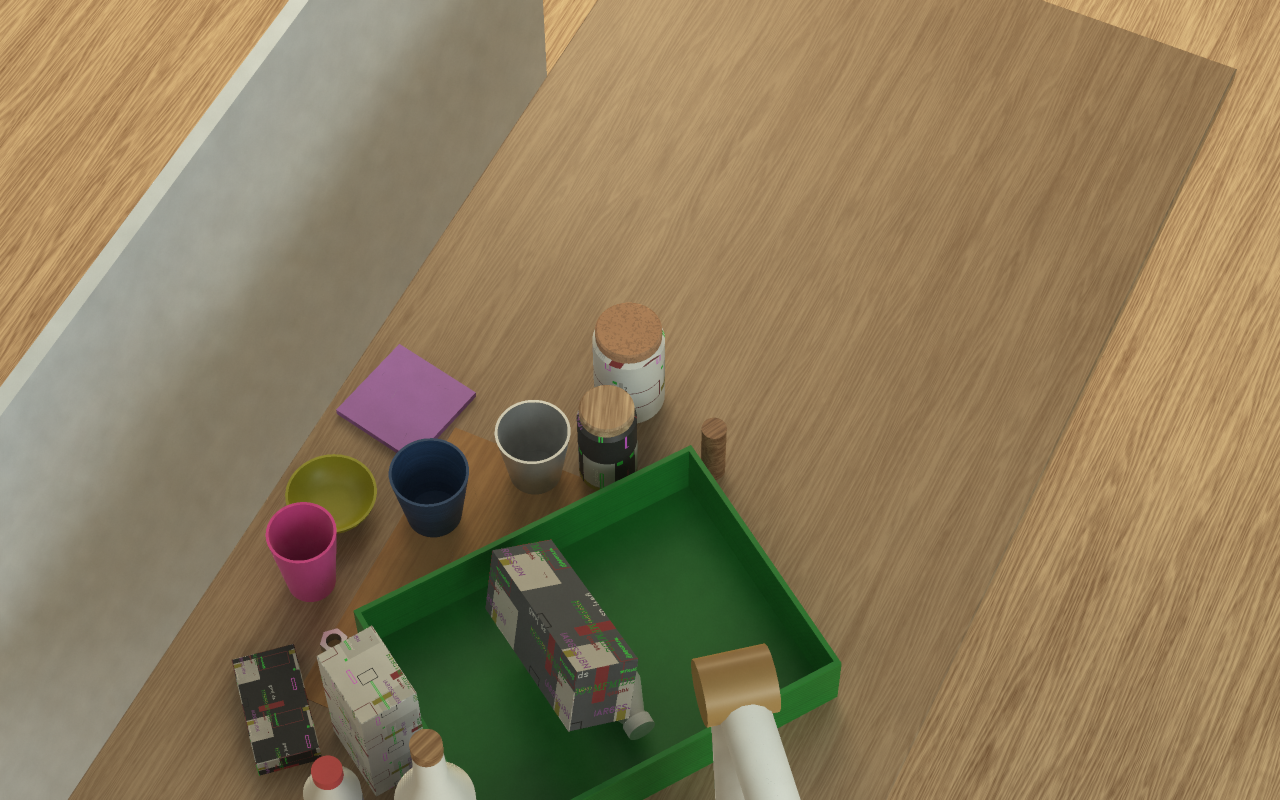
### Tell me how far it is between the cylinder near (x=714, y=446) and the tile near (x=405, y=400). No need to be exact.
0.4 m

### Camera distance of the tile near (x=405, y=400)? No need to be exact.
2.9 m

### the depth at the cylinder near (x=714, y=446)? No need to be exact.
2.8 m

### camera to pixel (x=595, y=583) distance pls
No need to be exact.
2.8 m

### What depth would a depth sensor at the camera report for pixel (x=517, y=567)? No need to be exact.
2.6 m

